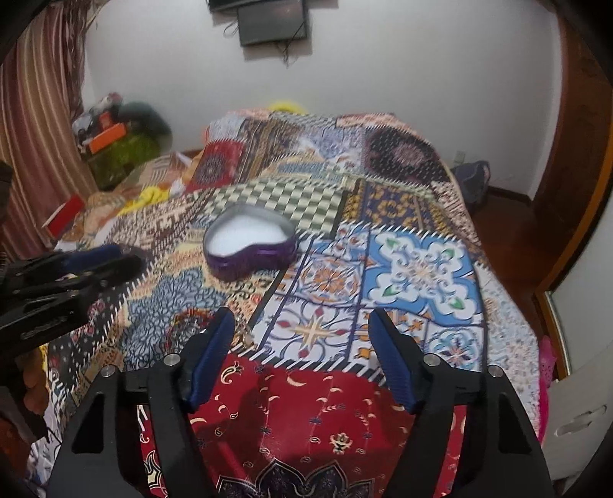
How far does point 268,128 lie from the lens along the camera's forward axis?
0.668 meters

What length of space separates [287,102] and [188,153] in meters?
0.728

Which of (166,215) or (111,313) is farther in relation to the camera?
(166,215)

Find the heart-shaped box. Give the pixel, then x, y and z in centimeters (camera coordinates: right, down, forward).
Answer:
(249, 249), at (-4.7, -0.4, 22.8)

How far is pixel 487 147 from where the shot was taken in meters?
1.155

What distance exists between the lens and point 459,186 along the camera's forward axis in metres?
1.107

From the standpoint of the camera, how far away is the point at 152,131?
1333mm

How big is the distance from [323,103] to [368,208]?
4.127 ft

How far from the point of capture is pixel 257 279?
0.238 m

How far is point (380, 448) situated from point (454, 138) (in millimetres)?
1737

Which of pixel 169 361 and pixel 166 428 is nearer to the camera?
pixel 166 428

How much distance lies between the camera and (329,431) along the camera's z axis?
105 mm

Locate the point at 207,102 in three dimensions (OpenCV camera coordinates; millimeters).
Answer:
(-618, -1033, 1291)

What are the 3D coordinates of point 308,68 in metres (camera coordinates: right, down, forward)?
(0.058, -1.096, 1.088)

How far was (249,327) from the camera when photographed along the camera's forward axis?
19.0cm

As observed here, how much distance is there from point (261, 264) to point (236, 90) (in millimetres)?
1496

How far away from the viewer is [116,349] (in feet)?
0.587

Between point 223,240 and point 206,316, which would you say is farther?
point 223,240

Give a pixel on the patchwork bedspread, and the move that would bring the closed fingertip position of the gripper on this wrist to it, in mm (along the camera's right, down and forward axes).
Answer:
[418,268], offset (132, -19, 111)
